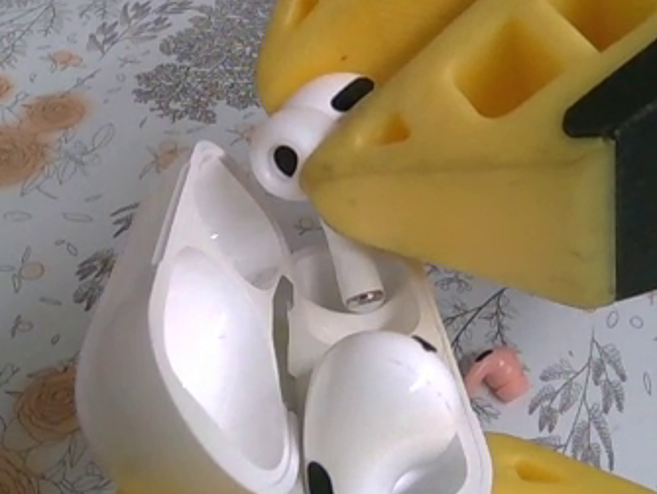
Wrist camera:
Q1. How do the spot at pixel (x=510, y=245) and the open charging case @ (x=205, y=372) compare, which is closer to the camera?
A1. the open charging case @ (x=205, y=372)

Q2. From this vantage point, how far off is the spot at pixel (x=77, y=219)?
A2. 34.0 cm

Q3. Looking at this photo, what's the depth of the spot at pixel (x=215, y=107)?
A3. 41.3 cm

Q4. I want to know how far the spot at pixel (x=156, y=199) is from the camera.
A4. 9.1 cm

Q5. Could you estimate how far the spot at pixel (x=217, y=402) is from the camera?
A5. 6.8 cm

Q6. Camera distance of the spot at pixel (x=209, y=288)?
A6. 7.8 cm

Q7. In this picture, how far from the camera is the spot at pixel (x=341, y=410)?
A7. 7.2 cm

